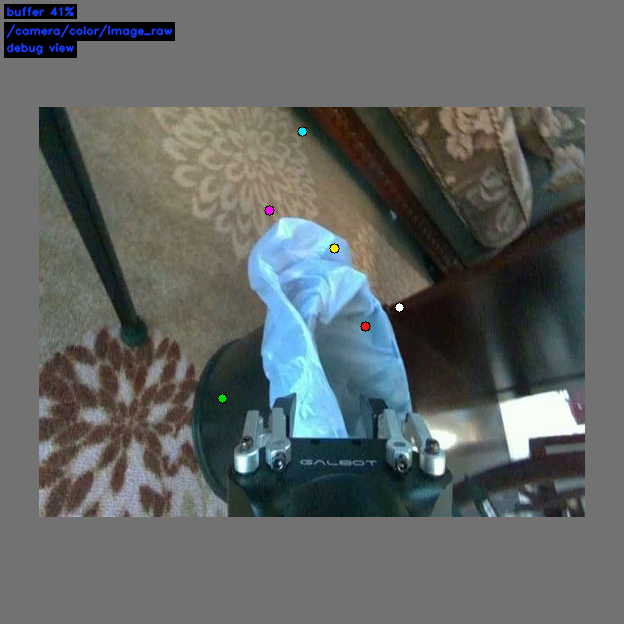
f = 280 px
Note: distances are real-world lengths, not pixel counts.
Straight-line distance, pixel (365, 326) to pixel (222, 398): 23.4 centimetres.
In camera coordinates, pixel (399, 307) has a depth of 82.3 centimetres.
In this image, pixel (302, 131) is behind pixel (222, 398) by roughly 44.0 centimetres.
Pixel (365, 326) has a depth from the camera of 43.3 centimetres.
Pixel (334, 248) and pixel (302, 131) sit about 60.5 centimetres from each other.
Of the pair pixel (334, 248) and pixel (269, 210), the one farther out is pixel (269, 210).
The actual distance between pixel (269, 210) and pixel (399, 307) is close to 42.6 centimetres.
